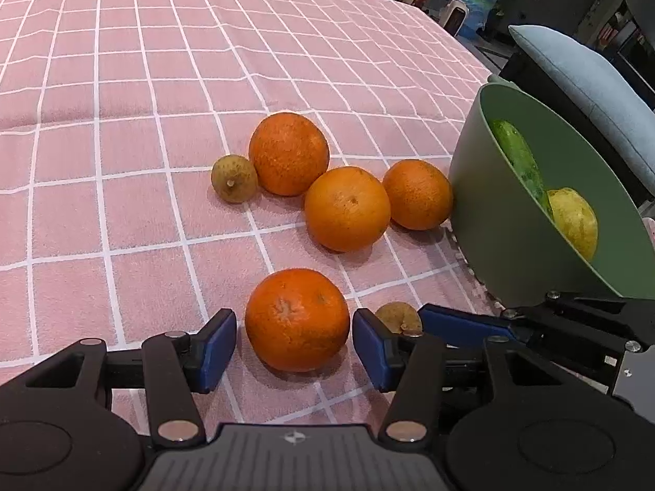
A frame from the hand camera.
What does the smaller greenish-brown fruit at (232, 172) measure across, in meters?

0.024 meters.

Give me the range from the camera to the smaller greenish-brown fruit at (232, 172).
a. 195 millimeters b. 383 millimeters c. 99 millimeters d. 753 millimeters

a. 195 millimeters

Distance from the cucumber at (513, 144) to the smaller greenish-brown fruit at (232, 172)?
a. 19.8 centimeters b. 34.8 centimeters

a. 19.8 centimeters

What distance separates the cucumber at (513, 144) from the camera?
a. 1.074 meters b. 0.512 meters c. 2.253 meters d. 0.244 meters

d. 0.244 meters

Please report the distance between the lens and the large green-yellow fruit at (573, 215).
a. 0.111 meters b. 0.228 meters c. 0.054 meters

b. 0.228 meters

